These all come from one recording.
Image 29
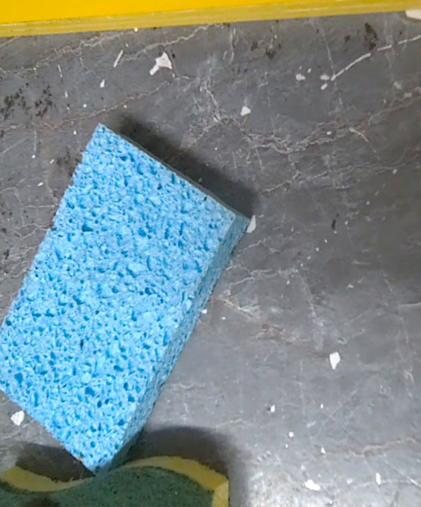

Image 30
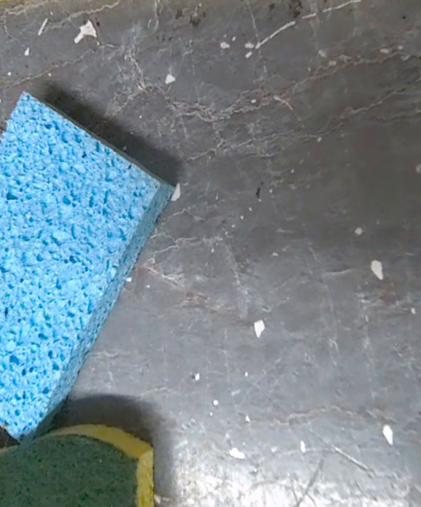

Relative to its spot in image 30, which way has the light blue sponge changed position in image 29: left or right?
right

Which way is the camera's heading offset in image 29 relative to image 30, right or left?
left

